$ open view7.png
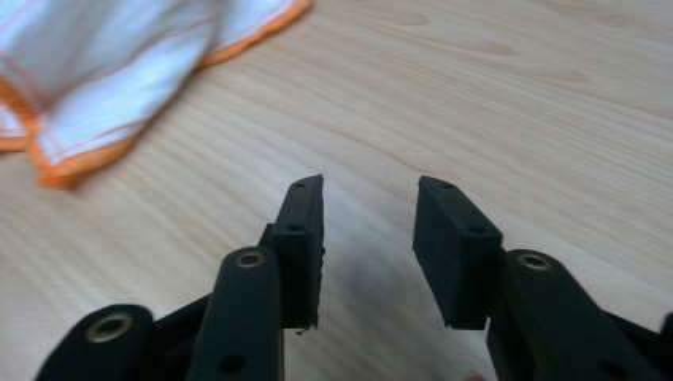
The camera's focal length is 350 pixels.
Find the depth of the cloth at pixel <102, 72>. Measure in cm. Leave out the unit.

15.3

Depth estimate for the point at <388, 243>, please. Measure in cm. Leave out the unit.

12.5

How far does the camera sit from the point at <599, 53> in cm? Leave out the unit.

18.0

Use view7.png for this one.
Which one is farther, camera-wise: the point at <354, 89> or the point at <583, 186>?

point at <354, 89>

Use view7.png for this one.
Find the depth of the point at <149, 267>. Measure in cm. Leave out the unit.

12.1

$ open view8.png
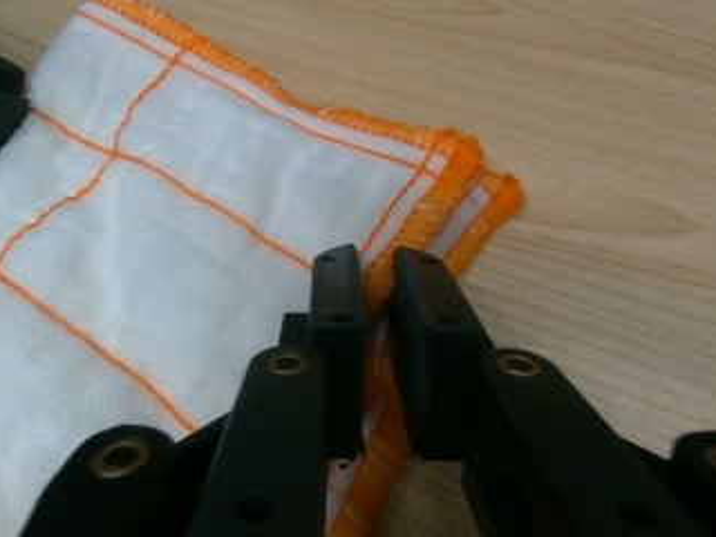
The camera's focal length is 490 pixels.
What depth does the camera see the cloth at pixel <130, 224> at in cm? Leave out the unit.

10.0

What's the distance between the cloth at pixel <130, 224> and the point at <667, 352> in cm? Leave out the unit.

11.9

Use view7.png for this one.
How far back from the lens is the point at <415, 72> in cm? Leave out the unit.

17.3

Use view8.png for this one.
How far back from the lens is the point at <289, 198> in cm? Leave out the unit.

10.4

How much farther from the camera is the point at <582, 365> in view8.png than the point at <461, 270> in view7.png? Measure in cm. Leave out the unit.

3.6

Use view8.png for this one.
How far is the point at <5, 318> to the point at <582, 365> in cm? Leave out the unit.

12.0

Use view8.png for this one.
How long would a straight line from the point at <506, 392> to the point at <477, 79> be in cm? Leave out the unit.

11.5

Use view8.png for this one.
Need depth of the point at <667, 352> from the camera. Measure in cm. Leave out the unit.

11.0

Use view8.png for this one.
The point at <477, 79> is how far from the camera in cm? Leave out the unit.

15.0

